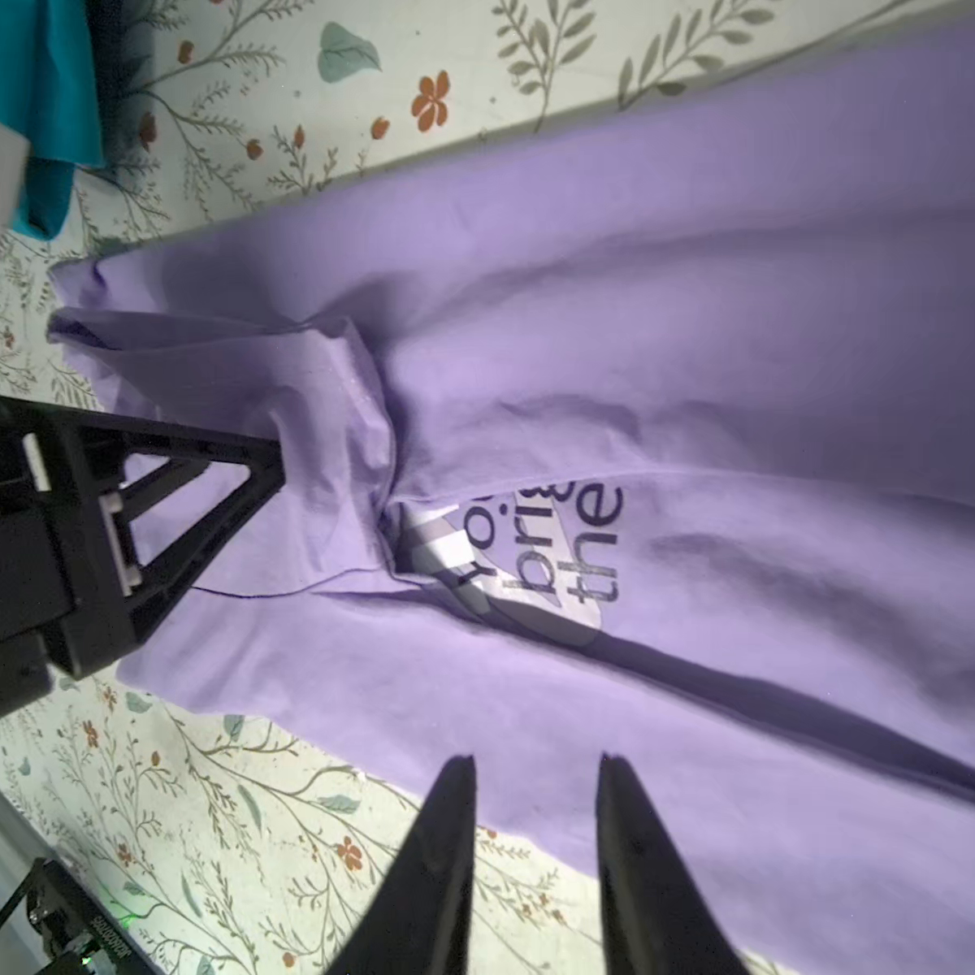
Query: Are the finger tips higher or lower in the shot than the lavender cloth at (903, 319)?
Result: In the shot, the finger tips appear lower than the lavender cloth at (903, 319).
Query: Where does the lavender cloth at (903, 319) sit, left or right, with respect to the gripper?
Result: Right!
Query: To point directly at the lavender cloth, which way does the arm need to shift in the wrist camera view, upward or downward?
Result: Up from the camera's view.
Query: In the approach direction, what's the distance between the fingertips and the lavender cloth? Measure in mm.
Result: About 63 mm.
